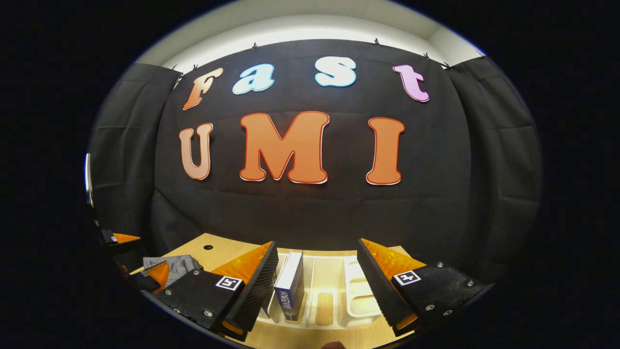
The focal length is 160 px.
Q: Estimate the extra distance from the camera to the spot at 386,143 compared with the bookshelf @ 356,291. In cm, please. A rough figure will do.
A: 29 cm
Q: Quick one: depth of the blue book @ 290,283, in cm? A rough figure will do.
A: 22 cm
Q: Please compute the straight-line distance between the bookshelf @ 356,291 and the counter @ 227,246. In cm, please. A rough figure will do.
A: 66 cm
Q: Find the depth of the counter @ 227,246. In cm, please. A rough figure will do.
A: 63 cm
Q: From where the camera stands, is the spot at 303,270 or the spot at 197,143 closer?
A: the spot at 303,270
